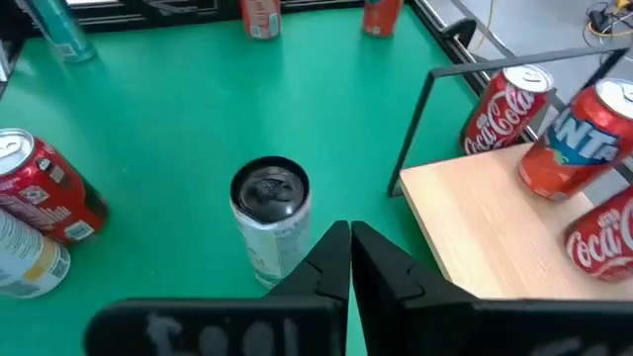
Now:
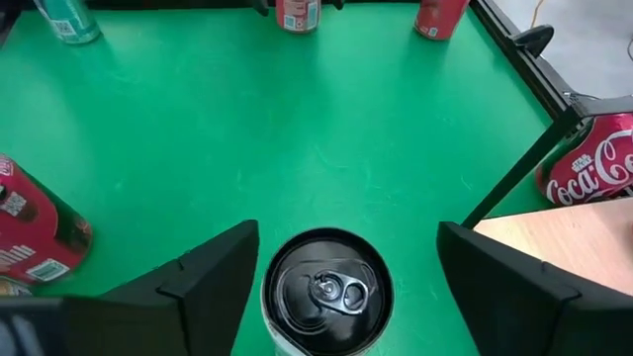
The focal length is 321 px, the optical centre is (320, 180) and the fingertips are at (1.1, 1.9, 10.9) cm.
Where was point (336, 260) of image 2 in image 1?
[276, 174]
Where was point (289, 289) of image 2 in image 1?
[247, 190]
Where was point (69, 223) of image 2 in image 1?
[93, 195]
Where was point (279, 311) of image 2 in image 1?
[243, 204]
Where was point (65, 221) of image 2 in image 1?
[90, 192]
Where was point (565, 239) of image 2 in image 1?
[469, 179]
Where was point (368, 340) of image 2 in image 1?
[295, 211]
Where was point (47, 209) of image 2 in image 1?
[78, 181]
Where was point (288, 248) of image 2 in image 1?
[247, 171]
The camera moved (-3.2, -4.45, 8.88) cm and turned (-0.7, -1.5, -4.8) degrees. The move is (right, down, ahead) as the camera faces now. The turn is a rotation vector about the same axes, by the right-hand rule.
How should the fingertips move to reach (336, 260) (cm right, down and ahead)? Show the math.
Match in image 1: (276, 174)
Lens distortion: small
Without the rotation = (276, 174) rotated by (0.7, 1.5, 4.8) degrees = (285, 167)
Disparity in y = 167 - 260 = -93 px
Pixels from centre = 167 - 180 = -13 px
Depth = (focal length × move down - pixels from centre × move ahead) / disparity = (321 × (-4.45) - (-13) × 8.88) / (-93) = (-1428.45 - (-115.44)) / (-93) = -1313.01 / (-93) = 14.1 cm
Right of the camera = (x - centre x) × depth / focal length = (336 - 320) × 14.1 / 321 = 0.7 cm
Down from the camera = (y - centre y) × depth / focal length = (260 - 180) × 14.1 / 321 = 3.5 cm
Offset = (right, down, depth) - fingertips = (0.7, 3.5, 14.1) - (1.1, 1.9, 10.9) = (-0.4, 1.6, 3.2) cm
If I closed now, would that point be between the fingertips? no
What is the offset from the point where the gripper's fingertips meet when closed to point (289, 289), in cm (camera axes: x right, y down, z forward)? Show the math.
Match in image 1: (247, 190)
Lens distortion: small
Without the rotation = (247, 190) rotated by (0.7, 1.5, 4.8) degrees = (255, 180)
Disparity in y = 180 - 289 = -109 px
Pixels from centre = 180 - 180 = 0 px
Depth = (focal length × move down - pixels from centre × move ahead) / disparity = (321 × (-4.45) - 0 × 8.88) / (-109) = (-1428.45 - 0) / (-109) = -1428.45 / (-109) = 13.1 cm
Right of the camera = (x - centre x) × depth / focal length = (289 - 320) × 13.1 / 321 = -1.3 cm
Down from the camera = (y - centre y) × depth / focal length = (289 - 180) × 13.1 / 321 = 4.4 cm
Offset = (right, down, depth) - fingertips = (-1.3, 4.4, 13.1) - (1.1, 1.9, 10.9) = (-2.4, 2.5, 2.2) cm
If I closed now, would that point be between the fingertips? no
